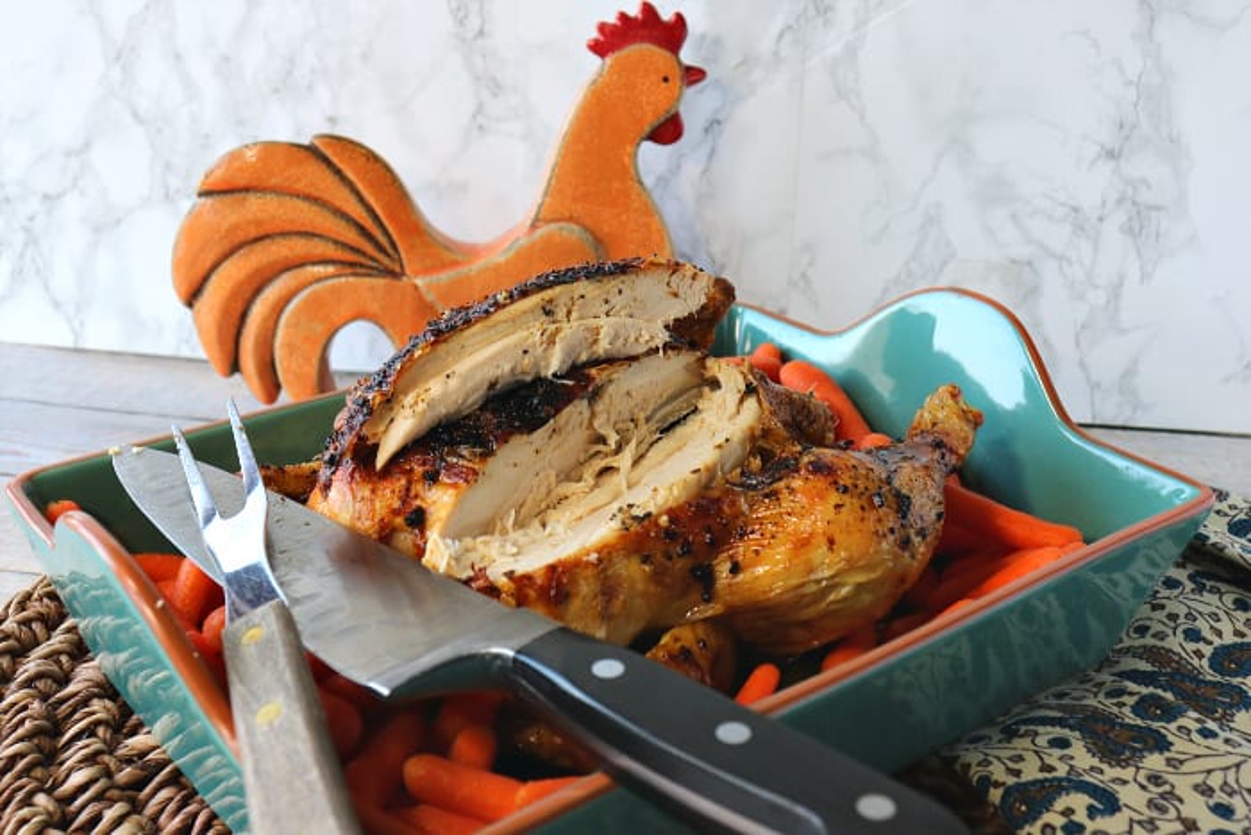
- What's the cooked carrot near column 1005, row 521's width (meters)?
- 0.012 m
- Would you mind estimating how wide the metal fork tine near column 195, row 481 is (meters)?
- 0.005 m
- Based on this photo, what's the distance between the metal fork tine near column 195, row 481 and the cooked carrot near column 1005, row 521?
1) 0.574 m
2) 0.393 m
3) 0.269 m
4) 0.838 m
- 3)
